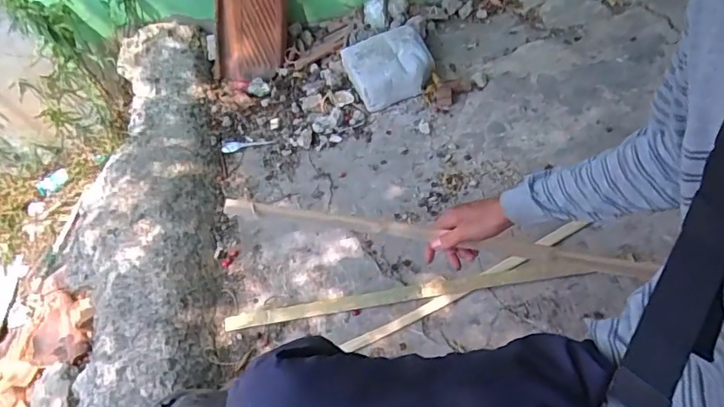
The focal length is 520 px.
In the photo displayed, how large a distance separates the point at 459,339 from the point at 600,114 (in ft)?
2.293

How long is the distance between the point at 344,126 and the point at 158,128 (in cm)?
52.5

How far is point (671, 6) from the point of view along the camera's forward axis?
149.3 cm

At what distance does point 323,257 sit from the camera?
47.09 inches

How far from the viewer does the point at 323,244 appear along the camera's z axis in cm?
121.0

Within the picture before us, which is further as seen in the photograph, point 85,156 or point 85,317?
point 85,156

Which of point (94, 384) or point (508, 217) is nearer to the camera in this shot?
point (508, 217)

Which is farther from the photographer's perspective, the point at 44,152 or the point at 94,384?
the point at 44,152

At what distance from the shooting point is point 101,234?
1260 millimetres

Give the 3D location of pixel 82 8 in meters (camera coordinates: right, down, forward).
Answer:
(-0.887, -0.618, 1.652)

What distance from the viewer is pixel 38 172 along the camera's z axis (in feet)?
7.083

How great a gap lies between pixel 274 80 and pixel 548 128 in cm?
81.6

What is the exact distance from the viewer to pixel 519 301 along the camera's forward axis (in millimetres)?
1037

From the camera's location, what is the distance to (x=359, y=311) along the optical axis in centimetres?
108.1

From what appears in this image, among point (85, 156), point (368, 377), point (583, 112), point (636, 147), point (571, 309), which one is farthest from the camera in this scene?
point (85, 156)

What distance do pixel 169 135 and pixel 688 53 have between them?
52.32 inches

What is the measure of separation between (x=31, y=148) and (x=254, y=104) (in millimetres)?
1110

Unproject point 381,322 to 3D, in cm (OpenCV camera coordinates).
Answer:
(4.1, 24.3, 106.4)

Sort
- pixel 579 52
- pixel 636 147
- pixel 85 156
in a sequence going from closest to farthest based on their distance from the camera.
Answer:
pixel 636 147 → pixel 579 52 → pixel 85 156

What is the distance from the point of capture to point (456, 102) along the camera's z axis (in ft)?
4.764

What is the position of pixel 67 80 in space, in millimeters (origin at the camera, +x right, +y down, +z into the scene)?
(-1034, -433, 1829)

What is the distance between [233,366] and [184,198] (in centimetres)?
46.5

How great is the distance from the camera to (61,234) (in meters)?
1.873
